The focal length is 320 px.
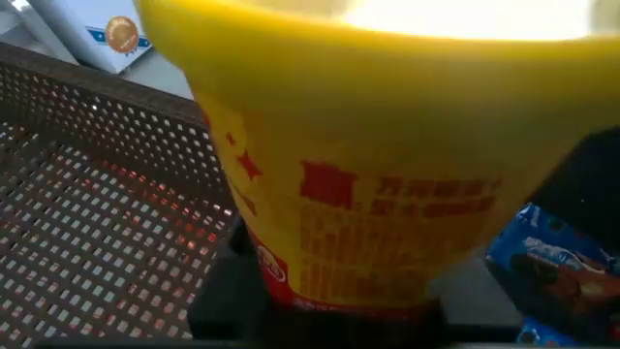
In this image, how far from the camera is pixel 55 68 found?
0.856 ft
